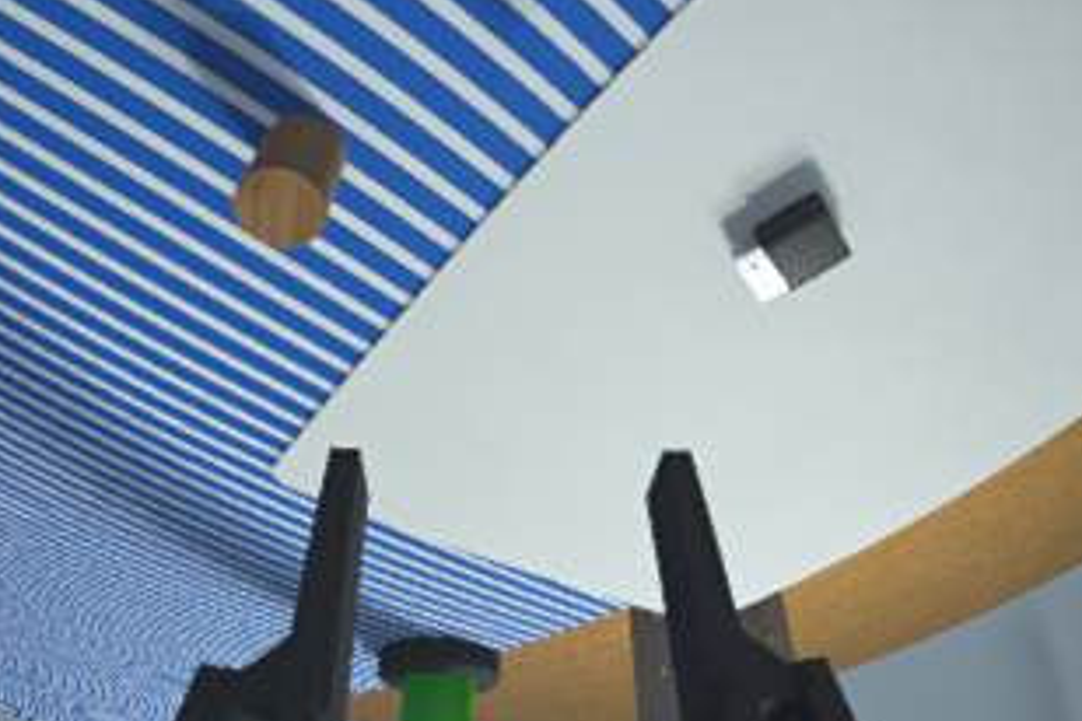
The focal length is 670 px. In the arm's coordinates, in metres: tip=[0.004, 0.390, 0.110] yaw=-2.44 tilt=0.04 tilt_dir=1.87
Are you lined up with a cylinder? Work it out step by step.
Cylinder: at (292, 180)
Where the gripper would land: (505, 260)
Gap right in the image: about -0.051 m
Gap up in the image: about 0.044 m
Image right, in the arm's axes = (cos(yaw), sin(yaw)) = (cos(-2.44), sin(-2.44)) = (-0.764, -0.645)
Image up, in the arm's axes = (-sin(yaw), cos(yaw)) = (0.645, -0.764)
Move = gap right * image right + gap up * image up = -0.051 * (-0.764, -0.645) + 0.044 * (0.645, -0.764) = (0.067, -0.001) m
New position = tip + move = (0.004, 0.390) + (0.067, -0.001) = (0.071, 0.389) m
Distance to move = sqrt(0.067^2 + (-0.001)^2) = 0.067 m
Lined up (within 0.02 m)? 0.067 >= 0.02, so no
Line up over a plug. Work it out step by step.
Plug: at (789, 246)
Where the gripper would land: (505, 260)
Gap right in the image: about 0.080 m
Gap up in the image: about 0.019 m
Image right, in the arm's axes = (cos(yaw), sin(yaw)) = (cos(-2.44), sin(-2.44)) = (-0.764, -0.645)
Image up, in the arm's axes = (-sin(yaw), cos(yaw)) = (0.645, -0.764)
Move = gap right * image right + gap up * image up = 0.080 * (-0.764, -0.645) + 0.019 * (0.645, -0.764) = (-0.049, -0.066) m
New position = tip + move = (0.004, 0.390) + (-0.049, -0.066) = (-0.045, 0.324) m
Distance to move = sqrt((-0.049)^2 + (-0.066)^2) = 0.082 m
Lined up before the move (within 0.02 m)? 0.082 >= 0.02, so no
